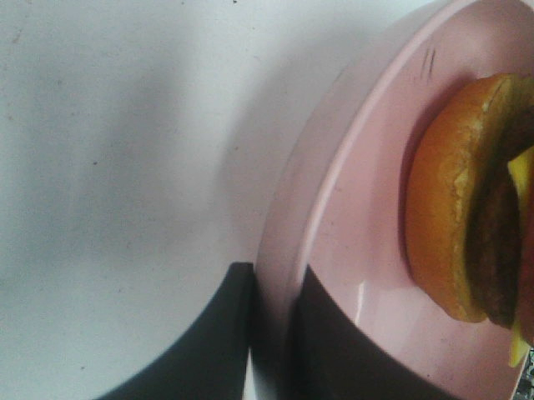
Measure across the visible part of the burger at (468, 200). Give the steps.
Physical size ≈ 8.6 cm
Endpoints: (463, 321), (474, 80)
Size in pixels = √((474 - 463)² + (321 - 80)²) = 241 px
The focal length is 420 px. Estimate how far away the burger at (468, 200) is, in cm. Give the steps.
Depth = focal length × physical size / size in pixels = 420 × 8.6 / 241 = 15.0 cm
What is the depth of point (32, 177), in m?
0.131
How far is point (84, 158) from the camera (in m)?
0.140
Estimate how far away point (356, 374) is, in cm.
6.6
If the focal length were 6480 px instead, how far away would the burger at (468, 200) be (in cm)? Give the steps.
Depth = focal length × physical size / size in pixels = 6480 × 8.6 / 241 = 231.2 cm
